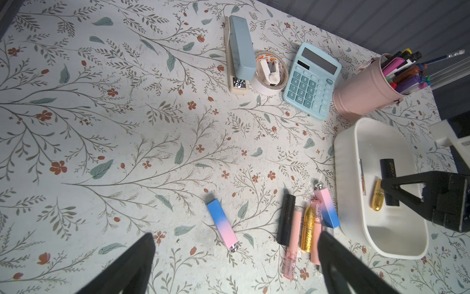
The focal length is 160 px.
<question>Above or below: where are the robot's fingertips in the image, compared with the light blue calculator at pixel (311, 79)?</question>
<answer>below</answer>
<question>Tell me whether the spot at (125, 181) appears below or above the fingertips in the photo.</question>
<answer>above</answer>
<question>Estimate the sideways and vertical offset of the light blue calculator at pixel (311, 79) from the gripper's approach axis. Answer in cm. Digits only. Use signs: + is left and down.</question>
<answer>(-18.2, -4.5)</answer>
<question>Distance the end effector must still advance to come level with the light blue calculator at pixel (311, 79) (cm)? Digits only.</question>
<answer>35.1</answer>
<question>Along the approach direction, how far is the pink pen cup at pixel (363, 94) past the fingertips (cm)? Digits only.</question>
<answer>30.6</answer>
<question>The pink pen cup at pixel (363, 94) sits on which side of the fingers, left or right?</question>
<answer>right</answer>
